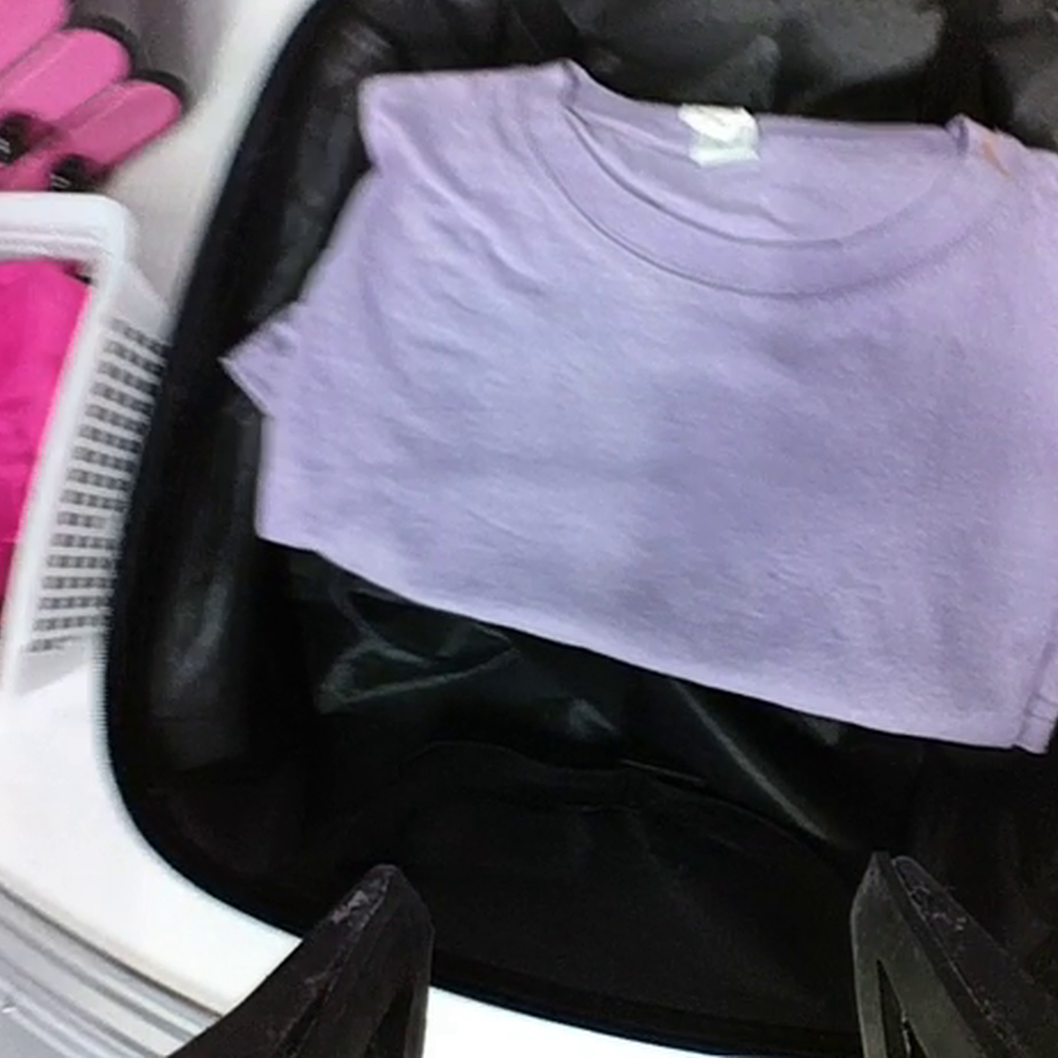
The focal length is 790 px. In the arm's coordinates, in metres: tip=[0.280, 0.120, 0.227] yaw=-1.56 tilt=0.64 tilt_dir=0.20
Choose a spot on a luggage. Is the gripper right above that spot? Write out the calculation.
Luggage: at (633, 846)
Spot straight below the gripper: (715, 731)
Gap right in the image ≈ -0.031 m
Gap up in the image ≈ -0.045 m
Image right, in the arm's axes = (cos(yaw), sin(yaw)) = (cos(-1.56), sin(-1.56)) = (0.011, -1.000)
Image up, in the arm's axes = (-sin(yaw), cos(yaw)) = (1.000, 0.011)
Move = gap right × image right + gap up × image up = -0.031 × (0.011, -1.000) + (-0.045) × (1.000, 0.011) = (-0.045, 0.031) m
Target = tip + move = (0.280, 0.120) + (-0.045, 0.031) = (0.235, 0.151) m
Length of the move = √((-0.045)² + 0.031²) = 0.055 m
Lined up (within 0.02 m)? 0.055 ≥ 0.02, so no
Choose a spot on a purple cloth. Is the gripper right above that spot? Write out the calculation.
Purple cloth: at (779, 427)
Spot straight below the gripper: (715, 731)
Gap right in the image ≈ 0.026 m
Gap up in the image ≈ 0.106 m
Image right, in the arm's axes = (cos(yaw), sin(yaw)) = (cos(-1.56), sin(-1.56)) = (0.011, -1.000)
Image up, in the arm's axes = (-sin(yaw), cos(yaw)) = (1.000, 0.011)
Move = gap right × image right + gap up × image up = 0.026 × (0.011, -1.000) + 0.106 × (1.000, 0.011) = (0.106, -0.025) m
Target = tip + move = (0.280, 0.120) + (0.106, -0.025) = (0.386, 0.095) m
Length of the move = √(0.106² + (-0.025)²) = 0.109 m
Lined up (within 0.02 m)? 0.109 ≥ 0.02, so no
